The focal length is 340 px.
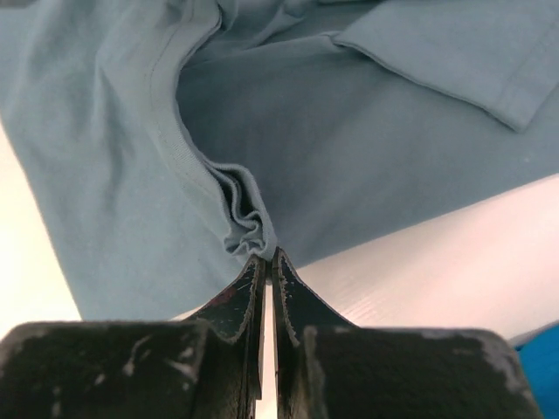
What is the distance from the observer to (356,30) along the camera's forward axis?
0.678 ft

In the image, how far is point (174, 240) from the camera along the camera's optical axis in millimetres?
213

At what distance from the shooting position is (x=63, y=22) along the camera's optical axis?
21.5 cm

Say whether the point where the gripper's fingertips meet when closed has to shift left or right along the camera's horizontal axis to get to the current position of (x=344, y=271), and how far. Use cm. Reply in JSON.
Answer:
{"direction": "right", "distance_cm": 4.5}

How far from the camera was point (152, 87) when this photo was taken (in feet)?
0.580

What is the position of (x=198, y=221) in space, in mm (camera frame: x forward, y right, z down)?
(209, -49, 5)

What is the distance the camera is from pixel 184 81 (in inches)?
8.58

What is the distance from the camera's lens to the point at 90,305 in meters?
0.221

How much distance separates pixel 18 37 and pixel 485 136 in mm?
306

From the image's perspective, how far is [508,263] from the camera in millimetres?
211

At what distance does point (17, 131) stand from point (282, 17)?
0.185 metres

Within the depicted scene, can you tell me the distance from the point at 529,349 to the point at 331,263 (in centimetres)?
13.2

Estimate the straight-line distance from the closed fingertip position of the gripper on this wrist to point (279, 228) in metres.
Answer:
0.068

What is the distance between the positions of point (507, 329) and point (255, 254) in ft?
0.582

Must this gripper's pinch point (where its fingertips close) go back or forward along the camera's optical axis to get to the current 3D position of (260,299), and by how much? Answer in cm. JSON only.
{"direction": "back", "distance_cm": 5.7}

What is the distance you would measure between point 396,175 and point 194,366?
205 mm

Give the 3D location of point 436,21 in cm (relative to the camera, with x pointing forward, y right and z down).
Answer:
(20.9, 9.7, -11.8)

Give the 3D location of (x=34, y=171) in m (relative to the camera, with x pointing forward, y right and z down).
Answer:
(0.221, -0.160, -0.027)

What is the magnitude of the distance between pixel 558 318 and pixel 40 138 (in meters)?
0.346

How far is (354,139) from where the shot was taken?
0.711ft

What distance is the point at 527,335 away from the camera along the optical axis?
0.210 metres

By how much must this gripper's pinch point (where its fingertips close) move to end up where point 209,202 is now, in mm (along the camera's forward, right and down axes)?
(15, -30, -25)
